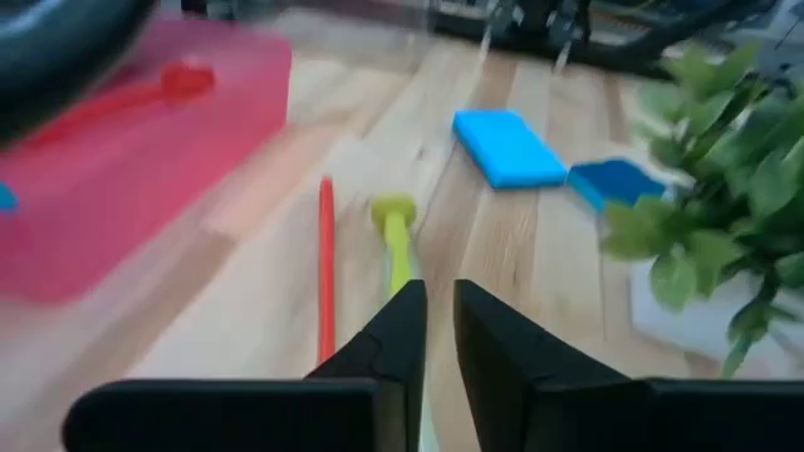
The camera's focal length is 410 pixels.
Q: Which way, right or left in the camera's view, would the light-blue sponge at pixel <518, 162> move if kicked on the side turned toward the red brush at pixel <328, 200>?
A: Right
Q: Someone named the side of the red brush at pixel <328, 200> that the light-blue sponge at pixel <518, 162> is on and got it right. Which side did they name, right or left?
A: Right
